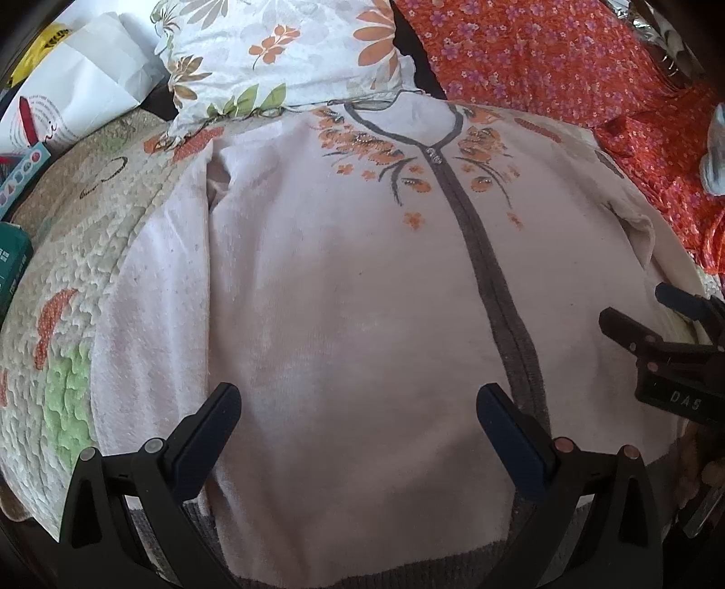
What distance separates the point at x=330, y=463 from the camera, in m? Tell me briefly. Looks like 0.113 m.
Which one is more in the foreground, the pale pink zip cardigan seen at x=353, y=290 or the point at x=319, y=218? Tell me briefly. The nearer one is the pale pink zip cardigan seen at x=353, y=290.
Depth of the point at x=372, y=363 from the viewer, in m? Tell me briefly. It's about 0.141 m away.
